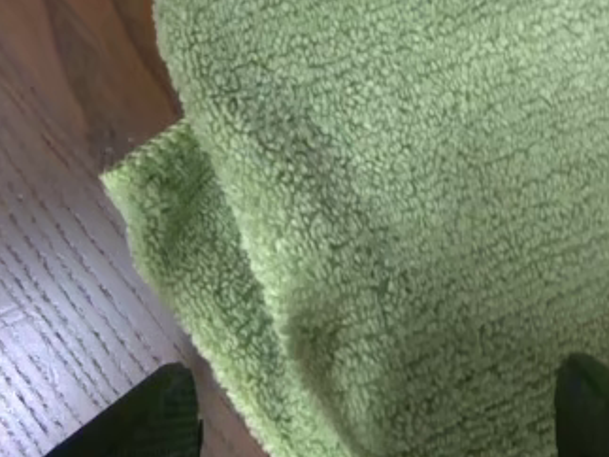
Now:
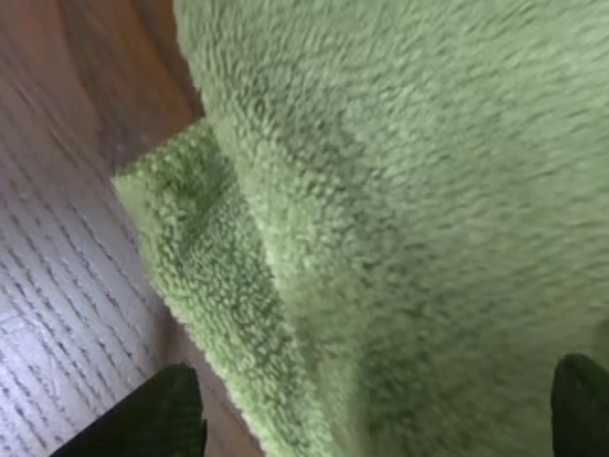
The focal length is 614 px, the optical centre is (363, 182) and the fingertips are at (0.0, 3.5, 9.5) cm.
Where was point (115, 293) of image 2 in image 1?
[108, 284]
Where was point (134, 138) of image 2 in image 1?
[121, 139]
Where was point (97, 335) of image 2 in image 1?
[91, 325]
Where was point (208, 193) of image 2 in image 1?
[189, 186]
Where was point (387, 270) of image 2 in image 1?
[353, 251]
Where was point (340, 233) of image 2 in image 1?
[308, 217]
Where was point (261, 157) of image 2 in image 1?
[234, 150]
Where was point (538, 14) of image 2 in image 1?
[488, 10]
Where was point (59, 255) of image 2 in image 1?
[54, 251]
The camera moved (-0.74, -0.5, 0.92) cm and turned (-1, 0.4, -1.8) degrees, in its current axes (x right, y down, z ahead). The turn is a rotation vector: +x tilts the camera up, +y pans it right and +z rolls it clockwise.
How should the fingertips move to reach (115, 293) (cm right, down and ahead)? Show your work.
In image 1: (108, 284)
Lens distortion: small
Without the rotation = (108, 284) rotated by (1, -0.4, 1.8) degrees = (101, 265)
Parallax in y = 265 − 293 = -28 px
Pixels from centre = 265 − 182 = 83 px
Depth = (focal length × move down − pixels from centre × move ahead) ÷ parallax = (614 × (-0.5) − 83 × 0.92) ÷ (-28) = (-307 − 76.36) ÷ (-28) = -383.36 ÷ (-28) = 13.7 cm
Right of the camera = (x − centre x) × depth ÷ focal length = (115 − 363) × 13.7 ÷ 614 = -5.5 cm
Down from the camera = (y − centre y) × depth ÷ focal length = (293 − 182) × 13.7 ÷ 614 = 2.5 cm
From the fingertips = (right, down, depth) − fingertips = (-5.5, 2.5, 13.7) − (0.0, 3.5, 9.5) = (-5.5, -1.0, 4.2) cm
Would closing now pinch that exact spot? no
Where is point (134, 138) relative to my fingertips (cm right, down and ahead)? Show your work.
In image 1: (121, 139)
Lens distortion: small
Without the rotation = (121, 139) rotated by (1, -0.4, 1.8) degrees = (117, 120)
Parallax in y = 120 − 138 = -18 px
Pixels from centre = 120 − 182 = -62 px
Depth = (focal length × move down − pixels from centre × move ahead) ÷ parallax = (614 × (-0.5) − (-62) × 0.92) ÷ (-18) = (-307 − (-57.04)) ÷ (-18) = -249.96 ÷ (-18) = 13.9 cm
Right of the camera = (x − centre x) × depth ÷ focal length = (134 − 363) × 13.9 ÷ 614 = -5.2 cm
Down from the camera = (y − centre y) × depth ÷ focal length = (138 − 182) × 13.9 ÷ 614 = -1.0 cm
From the fingertips = (right, down, depth) − fingertips = (-5.2, -1.0, 13.9) − (0.0, 3.5, 9.5) = (-5.2, -4.5, 4.4) cm
Would closing now pinch that exact spot? no
